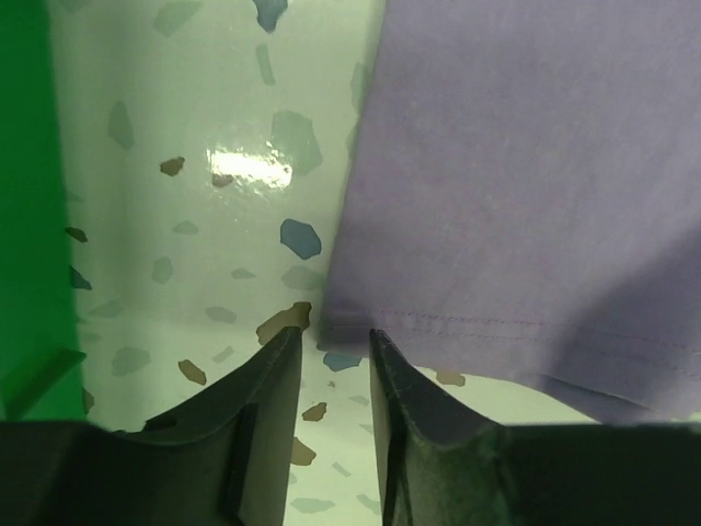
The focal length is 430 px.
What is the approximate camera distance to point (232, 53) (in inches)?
4.69

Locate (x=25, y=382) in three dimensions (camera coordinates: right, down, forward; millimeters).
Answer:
(-100, 35, 127)

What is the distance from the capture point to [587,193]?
0.435 ft

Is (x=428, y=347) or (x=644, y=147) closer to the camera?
(x=644, y=147)

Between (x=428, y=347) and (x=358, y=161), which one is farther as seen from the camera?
(x=428, y=347)

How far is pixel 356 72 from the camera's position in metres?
0.12

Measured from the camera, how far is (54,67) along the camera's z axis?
0.12 meters

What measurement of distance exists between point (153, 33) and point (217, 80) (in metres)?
0.02

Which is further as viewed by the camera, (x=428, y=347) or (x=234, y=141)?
(x=428, y=347)

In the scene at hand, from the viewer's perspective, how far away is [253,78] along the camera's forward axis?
0.12 metres

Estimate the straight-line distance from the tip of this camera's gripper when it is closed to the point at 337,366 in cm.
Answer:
2.4

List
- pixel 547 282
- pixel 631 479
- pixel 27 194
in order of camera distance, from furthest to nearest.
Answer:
pixel 547 282 → pixel 27 194 → pixel 631 479

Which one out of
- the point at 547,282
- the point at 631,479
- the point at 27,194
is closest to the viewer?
the point at 631,479

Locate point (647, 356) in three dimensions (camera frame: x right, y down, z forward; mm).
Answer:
(110, 34, 160)

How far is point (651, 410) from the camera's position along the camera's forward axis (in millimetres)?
172

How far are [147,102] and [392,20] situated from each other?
7.5 cm

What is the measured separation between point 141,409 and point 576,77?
202mm

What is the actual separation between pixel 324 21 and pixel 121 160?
0.08 meters

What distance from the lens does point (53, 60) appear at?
0.12 metres

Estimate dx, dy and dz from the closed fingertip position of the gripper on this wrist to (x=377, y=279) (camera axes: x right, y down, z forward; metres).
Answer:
(0.015, -0.020, 0.001)

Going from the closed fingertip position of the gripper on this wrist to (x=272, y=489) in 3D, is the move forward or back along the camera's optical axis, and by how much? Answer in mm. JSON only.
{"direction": "back", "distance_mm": 58}

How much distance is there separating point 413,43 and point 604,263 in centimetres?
9.5

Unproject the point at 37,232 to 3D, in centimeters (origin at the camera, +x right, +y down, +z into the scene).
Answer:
(-9.5, -1.0, 12.6)

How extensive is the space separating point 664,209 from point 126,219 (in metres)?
0.17

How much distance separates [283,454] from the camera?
4.14 inches

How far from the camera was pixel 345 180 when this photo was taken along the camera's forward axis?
0.13 m

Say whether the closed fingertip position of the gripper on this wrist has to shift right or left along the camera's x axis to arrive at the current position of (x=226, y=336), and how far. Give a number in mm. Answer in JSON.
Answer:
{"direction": "left", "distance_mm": 42}
